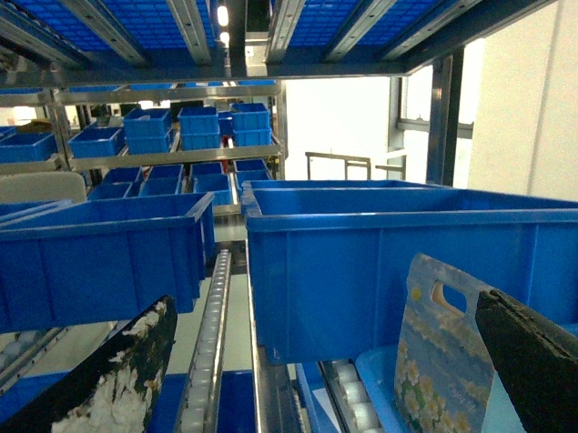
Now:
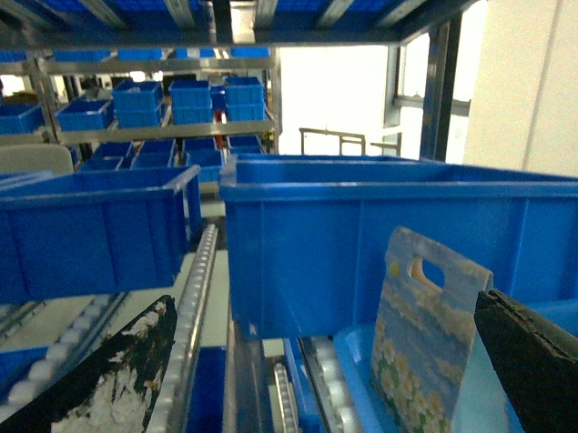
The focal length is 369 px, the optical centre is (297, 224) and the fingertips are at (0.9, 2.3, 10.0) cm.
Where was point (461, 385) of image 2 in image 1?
[487, 404]
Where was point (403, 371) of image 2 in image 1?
[428, 392]
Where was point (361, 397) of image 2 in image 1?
[387, 419]
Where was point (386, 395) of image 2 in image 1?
[411, 416]
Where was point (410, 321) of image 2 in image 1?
[433, 344]
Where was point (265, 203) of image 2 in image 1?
[290, 233]
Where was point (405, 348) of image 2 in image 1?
[429, 370]
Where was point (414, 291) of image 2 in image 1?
[436, 315]
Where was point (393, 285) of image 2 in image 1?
[415, 309]
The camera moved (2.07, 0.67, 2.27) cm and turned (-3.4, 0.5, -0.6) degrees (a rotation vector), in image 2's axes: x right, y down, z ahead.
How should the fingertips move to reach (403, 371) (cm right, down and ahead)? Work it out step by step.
Match in image 1: (428, 392)
Lens distortion: small
Without the rotation = (428, 392) rotated by (3.4, -0.5, 0.6) degrees = (420, 367)
Disparity in x = 420 - 403 = 17 px
Pixels from centre = 420 - 297 = 123 px
Depth = (focal length * move right - pixels from centre * move ahead) / disparity = (369 * 2.07 - 123 * 2.27) / 17 = (763.83 - 279.21) / 17 = 484.62 / 17 = 28.5 cm
Right of the camera = (x - centre x) * depth / focal length = (403 - 297) * 28.5 / 369 = 8.2 cm
Down from the camera = (y - centre y) * depth / focal length = (371 - 224) * 28.5 / 369 = 11.4 cm
Offset = (right, down, depth) - fingertips = (8.2, 11.4, 28.5) - (0.9, 2.3, 10.0) = (7.3, 9.1, 18.5) cm
Would the fingertips close on that exact spot? no
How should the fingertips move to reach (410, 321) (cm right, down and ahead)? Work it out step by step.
Match in image 1: (433, 344)
Lens distortion: small
Without the rotation = (433, 344) rotated by (3.4, -0.5, 0.6) degrees = (426, 321)
Disparity in x = 426 - 410 = 16 px
Pixels from centre = 426 - 297 = 129 px
Depth = (focal length * move right - pixels from centre * move ahead) / disparity = (369 * 2.07 - 129 * 2.27) / 16 = (763.83 - 292.83) / 16 = 471 / 16 = 29.4 cm
Right of the camera = (x - centre x) * depth / focal length = (410 - 297) * 29.4 / 369 = 9.0 cm
Down from the camera = (y - centre y) * depth / focal length = (321 - 224) * 29.4 / 369 = 7.7 cm
Offset = (right, down, depth) - fingertips = (9.0, 7.7, 29.4) - (0.9, 2.3, 10.0) = (8.1, 5.4, 19.4) cm
Would the fingertips close on that exact spot? no
